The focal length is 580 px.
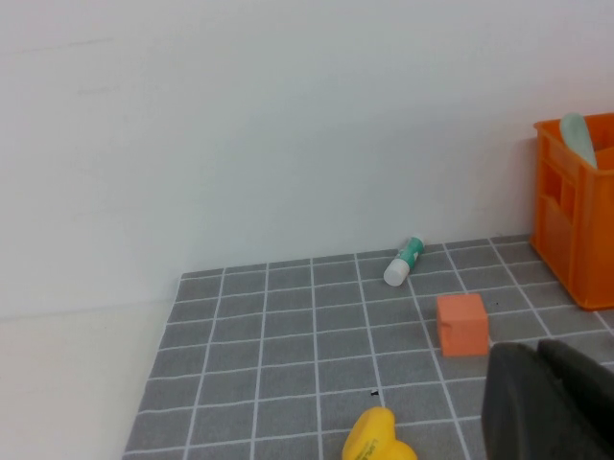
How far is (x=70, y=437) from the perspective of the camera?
0.49 meters

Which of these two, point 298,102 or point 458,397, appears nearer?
point 458,397

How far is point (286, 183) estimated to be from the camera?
0.62 metres

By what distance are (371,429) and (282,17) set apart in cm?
38.0

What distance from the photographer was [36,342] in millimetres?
633

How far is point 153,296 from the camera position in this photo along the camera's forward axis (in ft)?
2.25

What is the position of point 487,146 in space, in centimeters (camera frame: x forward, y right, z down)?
(60.5, 19.1, -9.5)

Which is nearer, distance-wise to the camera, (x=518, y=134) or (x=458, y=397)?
(x=458, y=397)

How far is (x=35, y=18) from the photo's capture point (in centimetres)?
55.0

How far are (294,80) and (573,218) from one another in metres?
0.29

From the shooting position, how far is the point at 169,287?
681mm

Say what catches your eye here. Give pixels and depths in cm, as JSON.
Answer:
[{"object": "rubber duck", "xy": [378, 437], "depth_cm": 36.9}]

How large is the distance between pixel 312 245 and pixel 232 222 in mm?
93

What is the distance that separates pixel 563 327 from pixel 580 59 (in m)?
0.26

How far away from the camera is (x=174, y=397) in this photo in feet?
1.59

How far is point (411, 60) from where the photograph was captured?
0.57 metres

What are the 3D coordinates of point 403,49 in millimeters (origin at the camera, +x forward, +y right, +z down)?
(562, 96, -182)
